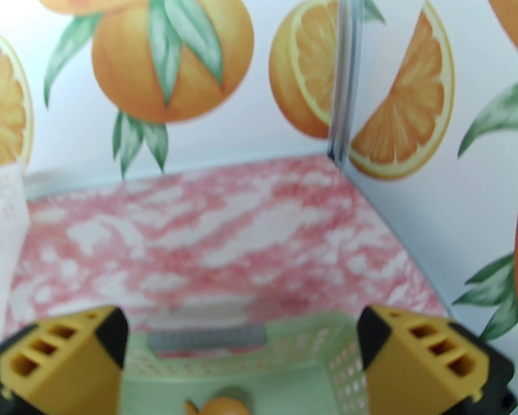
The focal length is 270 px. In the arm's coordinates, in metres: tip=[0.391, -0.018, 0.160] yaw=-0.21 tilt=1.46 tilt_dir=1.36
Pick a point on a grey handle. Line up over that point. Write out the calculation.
Grey handle: at (249, 336)
Going straight down, the gripper lands at: (249, 404)
Error right in the picture: about 0.000 m
Error up in the picture: about 0.033 m
Picture right, in the arm's axes = (cos(yaw), sin(yaw)) = (cos(-0.21), sin(-0.21)) = (0.978, -0.208)
Picture up, in the arm's axes = (-sin(yaw), cos(yaw)) = (0.208, 0.978)
Move = error right * picture right + error up * picture up = 0.000 * (0.978, -0.208) + 0.033 * (0.208, 0.978) = (0.007, 0.032) m
Target = tip + move = (0.391, -0.018) + (0.007, 0.032) = (0.398, 0.014) m
Distance to move = sqrt(0.007^2 + 0.032^2) = 0.033 m
Lined up before moving (within 0.02 m)? 0.033 >= 0.02, so no
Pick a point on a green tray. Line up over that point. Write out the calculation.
Green tray: at (306, 368)
Going straight down, the gripper lands at: (249, 404)
Error right in the picture: about 0.052 m
Error up in the picture: about 0.034 m
Picture right, in the arm's axes = (cos(yaw), sin(yaw)) = (cos(-0.21), sin(-0.21)) = (0.978, -0.208)
Picture up, in the arm's axes = (-sin(yaw), cos(yaw)) = (0.208, 0.978)
Move = error right * picture right + error up * picture up = 0.052 * (0.978, -0.208) + 0.034 * (0.208, 0.978) = (0.058, 0.022) m
Target = tip + move = (0.391, -0.018) + (0.058, 0.022) = (0.449, 0.004) m
Distance to move = sqrt(0.058^2 + 0.022^2) = 0.062 m
Lined up before moving (within 0.02 m)? 0.062 >= 0.02, so no
